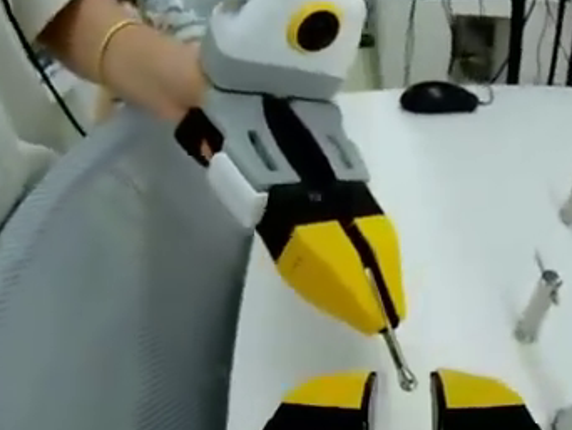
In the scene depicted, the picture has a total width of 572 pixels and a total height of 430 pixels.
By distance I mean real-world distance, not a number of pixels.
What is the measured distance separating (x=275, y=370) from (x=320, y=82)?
181mm

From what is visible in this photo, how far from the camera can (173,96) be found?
0.209 metres

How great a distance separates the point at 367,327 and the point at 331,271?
0.025 metres

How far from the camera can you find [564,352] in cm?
16.6

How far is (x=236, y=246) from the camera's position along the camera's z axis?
329 millimetres

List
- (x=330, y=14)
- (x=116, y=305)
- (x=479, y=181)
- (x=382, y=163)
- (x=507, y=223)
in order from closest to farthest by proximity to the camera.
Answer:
(x=330, y=14), (x=116, y=305), (x=507, y=223), (x=479, y=181), (x=382, y=163)

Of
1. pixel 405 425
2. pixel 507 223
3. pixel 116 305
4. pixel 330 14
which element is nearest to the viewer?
pixel 330 14

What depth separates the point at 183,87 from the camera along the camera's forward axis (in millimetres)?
197

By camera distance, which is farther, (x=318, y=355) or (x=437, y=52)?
(x=437, y=52)

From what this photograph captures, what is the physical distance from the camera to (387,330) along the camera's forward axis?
125mm

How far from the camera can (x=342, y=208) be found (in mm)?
154

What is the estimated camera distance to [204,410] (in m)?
0.231

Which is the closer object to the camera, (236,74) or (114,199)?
(236,74)

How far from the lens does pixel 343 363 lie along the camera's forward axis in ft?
0.706

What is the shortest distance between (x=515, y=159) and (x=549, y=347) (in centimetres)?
23.2

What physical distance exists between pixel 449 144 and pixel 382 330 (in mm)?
317

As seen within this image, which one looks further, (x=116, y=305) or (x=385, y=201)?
(x=385, y=201)

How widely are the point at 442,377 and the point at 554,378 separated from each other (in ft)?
0.468

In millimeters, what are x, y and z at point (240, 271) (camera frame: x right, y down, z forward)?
(-43, 50, 318)

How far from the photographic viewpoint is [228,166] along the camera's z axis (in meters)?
0.143

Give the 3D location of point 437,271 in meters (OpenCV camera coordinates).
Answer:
(0.113, 0.044, 0.248)

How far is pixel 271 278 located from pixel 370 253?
0.160m

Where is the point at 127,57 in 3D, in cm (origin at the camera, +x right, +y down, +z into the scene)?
(-12.7, -11.2, 23.0)
